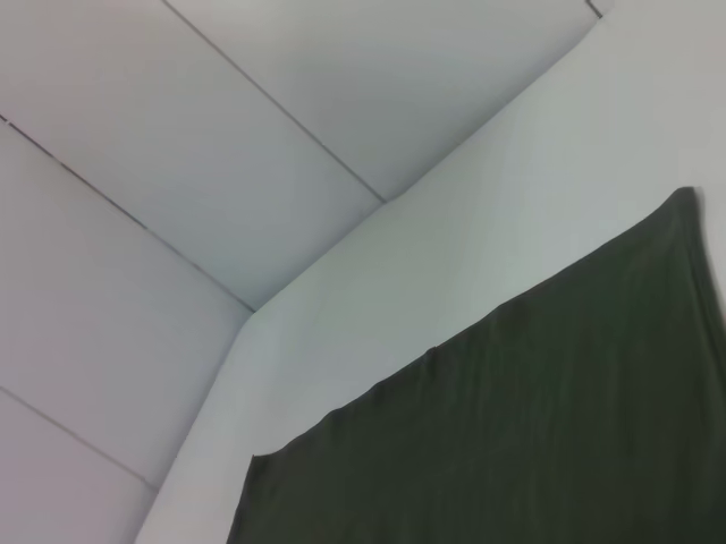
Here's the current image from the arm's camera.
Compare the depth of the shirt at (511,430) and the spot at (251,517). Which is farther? The spot at (251,517) is farther.
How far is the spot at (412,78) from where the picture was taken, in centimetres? I'd say 92.3 centimetres.
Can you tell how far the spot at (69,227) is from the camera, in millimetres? Approximately 1129 millimetres.
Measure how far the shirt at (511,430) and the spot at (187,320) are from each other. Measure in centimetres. My estimate is 85.3 centimetres.
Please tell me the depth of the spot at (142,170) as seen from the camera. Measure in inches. Close to 44.8 inches.
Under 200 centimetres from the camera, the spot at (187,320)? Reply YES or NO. YES.
